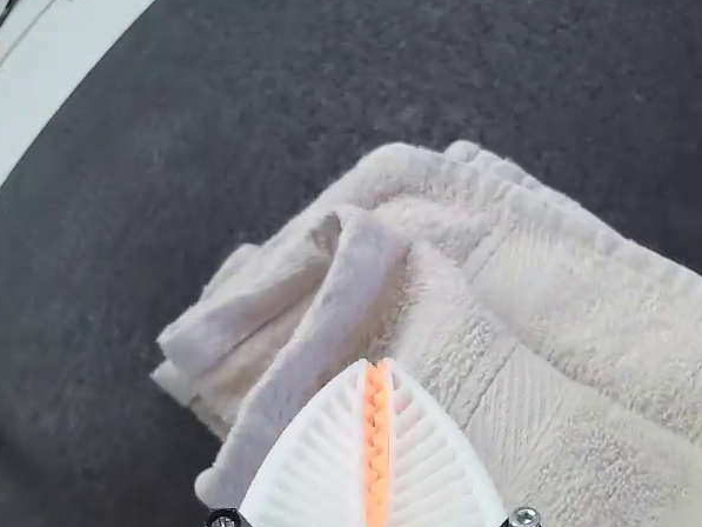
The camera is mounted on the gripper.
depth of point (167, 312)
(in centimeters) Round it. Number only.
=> 28
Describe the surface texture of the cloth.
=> It has a fluffy, looped terry texture with smoother woven bands.
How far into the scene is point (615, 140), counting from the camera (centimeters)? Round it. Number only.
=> 22
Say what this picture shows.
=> A white and orange gripper is closed in front of a crumpled, pale towel lying on a dark grey surface.
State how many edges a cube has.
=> A cube has 12 edges.
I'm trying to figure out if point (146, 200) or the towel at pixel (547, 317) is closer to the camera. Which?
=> towel at pixel (547, 317)
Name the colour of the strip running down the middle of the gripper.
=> The strip is orange.
